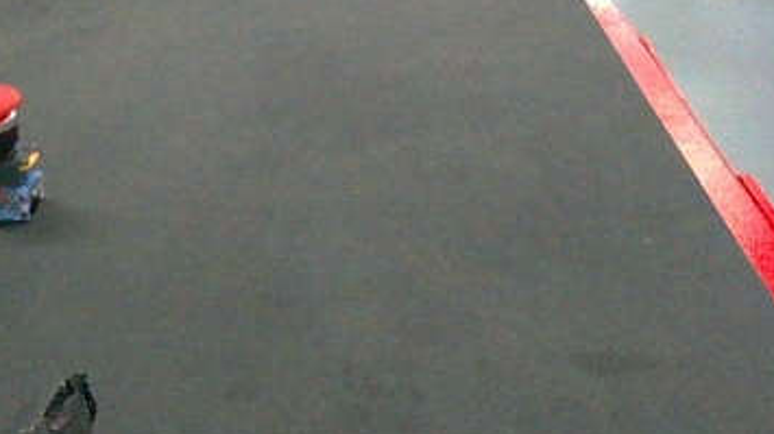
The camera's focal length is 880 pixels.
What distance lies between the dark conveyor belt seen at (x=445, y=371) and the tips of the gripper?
324 millimetres.
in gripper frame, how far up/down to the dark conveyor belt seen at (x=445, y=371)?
Down by 209 millimetres.
